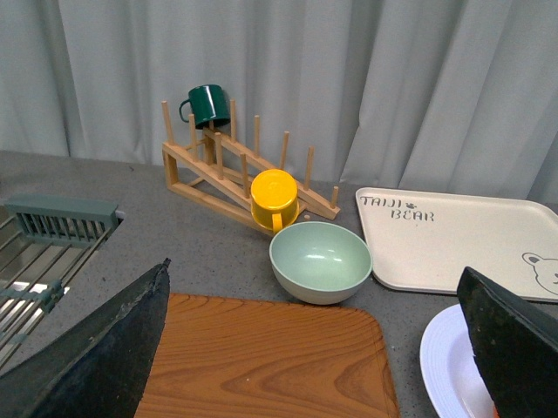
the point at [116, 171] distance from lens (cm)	76
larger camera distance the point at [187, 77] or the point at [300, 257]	point at [187, 77]
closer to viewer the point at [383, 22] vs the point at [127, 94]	point at [383, 22]
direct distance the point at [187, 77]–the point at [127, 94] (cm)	14
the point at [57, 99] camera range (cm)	74
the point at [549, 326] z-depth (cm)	7
